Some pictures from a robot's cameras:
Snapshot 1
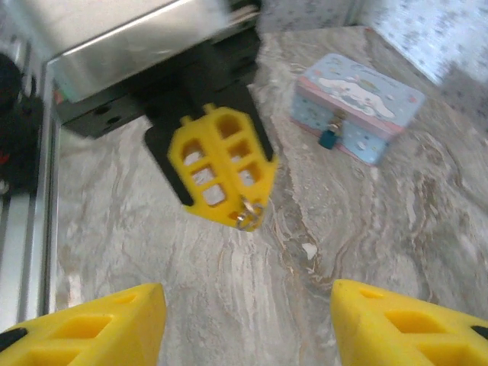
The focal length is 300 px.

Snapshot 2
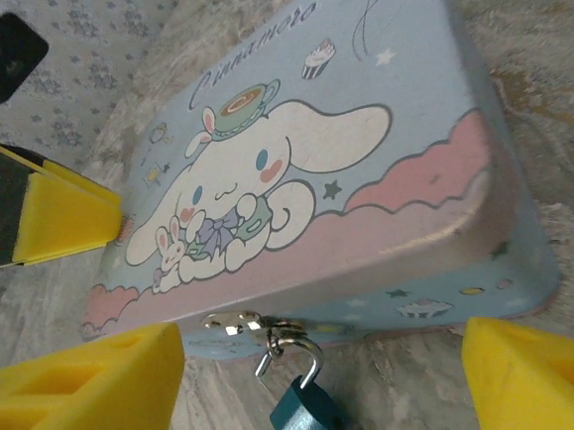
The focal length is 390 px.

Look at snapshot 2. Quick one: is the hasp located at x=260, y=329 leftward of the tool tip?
Yep.
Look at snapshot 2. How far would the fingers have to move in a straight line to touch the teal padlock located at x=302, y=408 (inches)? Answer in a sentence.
From the fingertips, the distance to the teal padlock located at x=302, y=408 comes to 2.4 inches.
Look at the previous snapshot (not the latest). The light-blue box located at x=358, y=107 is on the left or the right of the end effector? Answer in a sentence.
To grasp the light-blue box located at x=358, y=107, the jaws have to slide right.
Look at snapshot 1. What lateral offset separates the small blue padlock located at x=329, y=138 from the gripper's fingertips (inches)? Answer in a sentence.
The sideways correction needed to align the end effector with the small blue padlock located at x=329, y=138 is 5.1 inches to the right.
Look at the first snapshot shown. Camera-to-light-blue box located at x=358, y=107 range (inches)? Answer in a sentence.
The light-blue box located at x=358, y=107 has a depth from the camera of 17.0 inches.
